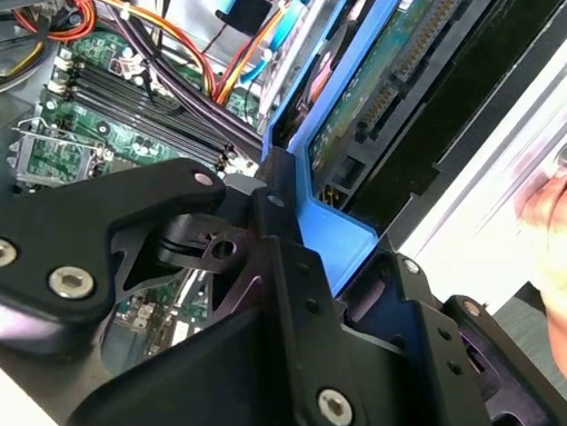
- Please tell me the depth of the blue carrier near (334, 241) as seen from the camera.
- The depth is 12.6 centimetres.
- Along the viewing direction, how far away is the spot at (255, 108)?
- Approximately 36.8 centimetres.
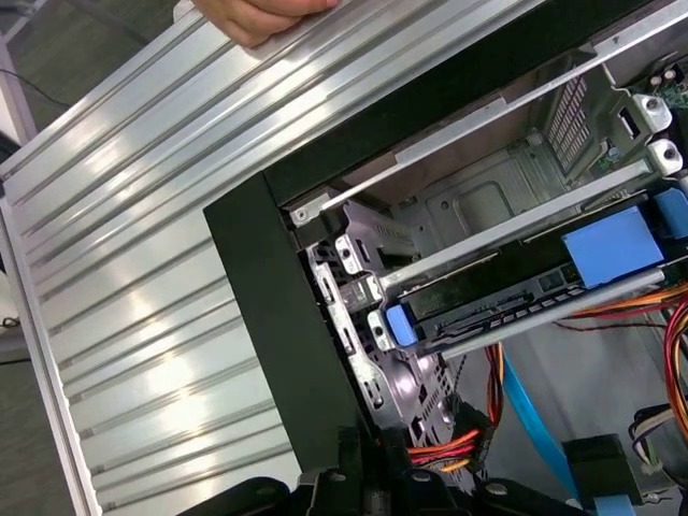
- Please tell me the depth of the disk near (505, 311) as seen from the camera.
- The depth is 16.9 centimetres.
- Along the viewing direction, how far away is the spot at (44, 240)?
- Approximately 47.7 centimetres.
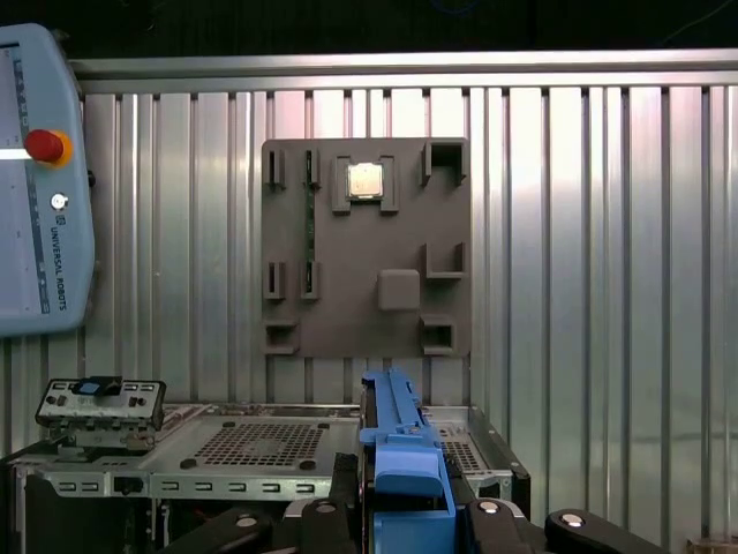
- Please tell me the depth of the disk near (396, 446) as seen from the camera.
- The depth is 13.2 centimetres.
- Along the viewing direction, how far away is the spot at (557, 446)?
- Approximately 45.4 centimetres.
